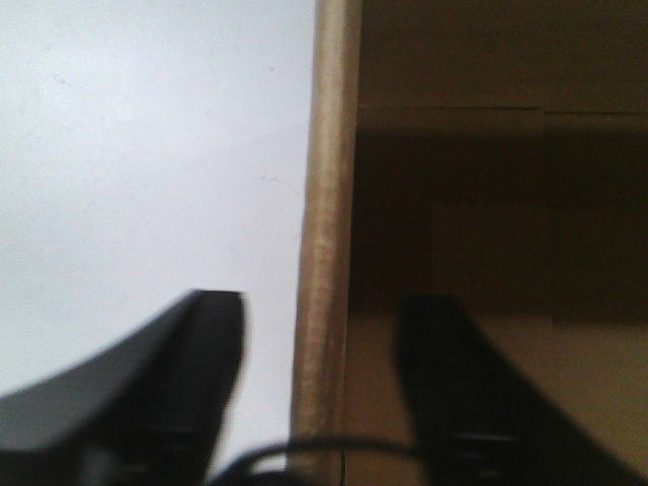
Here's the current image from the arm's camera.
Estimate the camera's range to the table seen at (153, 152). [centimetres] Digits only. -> 37.2
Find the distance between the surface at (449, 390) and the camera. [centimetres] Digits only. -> 8.6
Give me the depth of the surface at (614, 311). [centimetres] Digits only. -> 33.1
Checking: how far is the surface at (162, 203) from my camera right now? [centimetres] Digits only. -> 36.3
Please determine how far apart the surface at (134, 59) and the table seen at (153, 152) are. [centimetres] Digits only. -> 7.9
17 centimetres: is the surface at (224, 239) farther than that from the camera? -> yes
